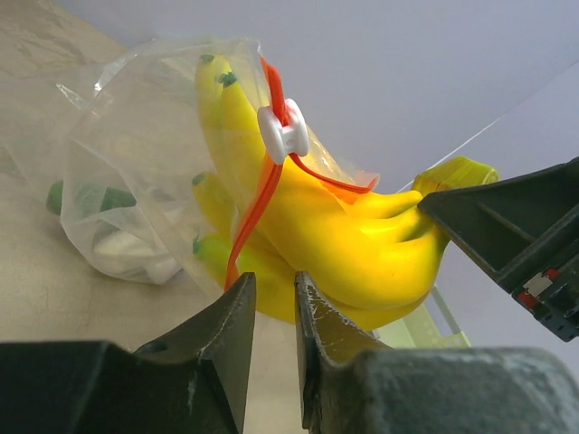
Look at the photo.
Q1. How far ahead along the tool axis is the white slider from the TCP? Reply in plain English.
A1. About 0.006 m.

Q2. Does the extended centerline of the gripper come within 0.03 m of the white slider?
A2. No.

